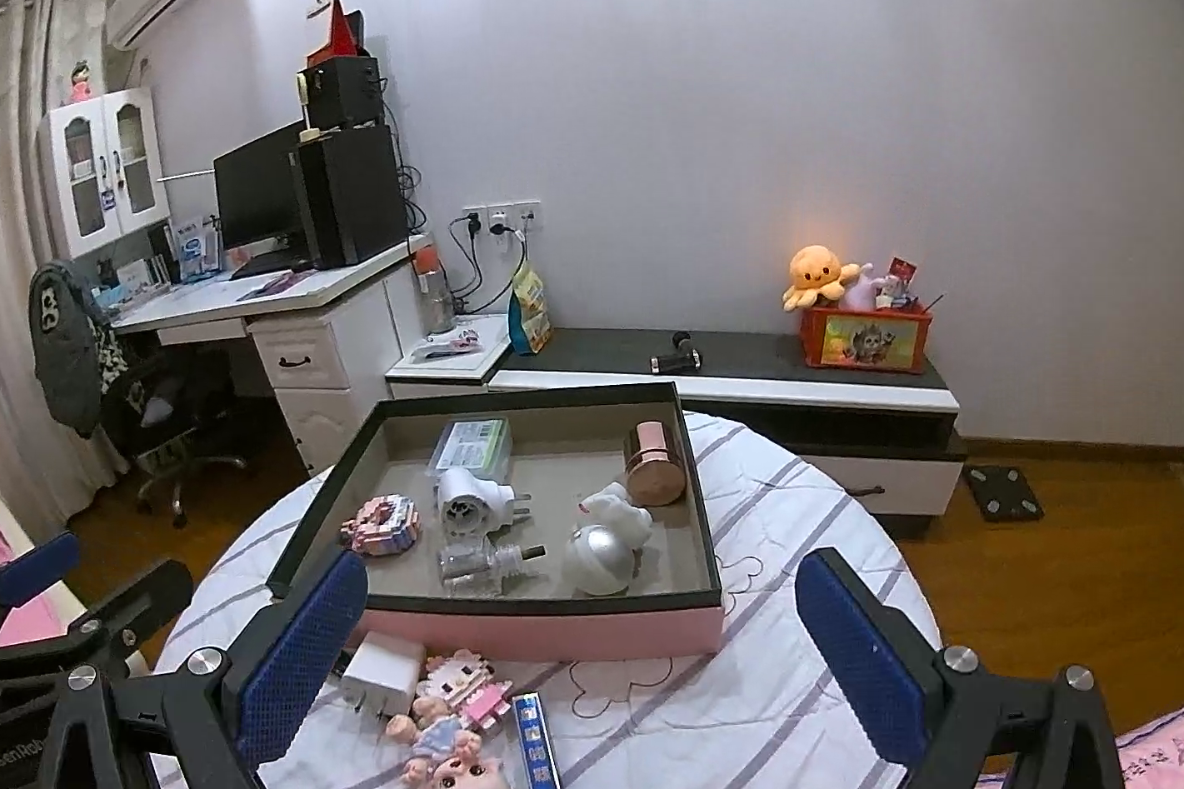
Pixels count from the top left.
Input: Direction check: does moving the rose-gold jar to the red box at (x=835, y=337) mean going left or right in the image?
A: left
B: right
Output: B
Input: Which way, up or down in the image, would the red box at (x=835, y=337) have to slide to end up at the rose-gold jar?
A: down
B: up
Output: A
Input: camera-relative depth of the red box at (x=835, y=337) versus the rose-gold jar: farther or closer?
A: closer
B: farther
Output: B
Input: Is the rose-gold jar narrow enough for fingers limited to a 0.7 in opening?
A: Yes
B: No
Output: B
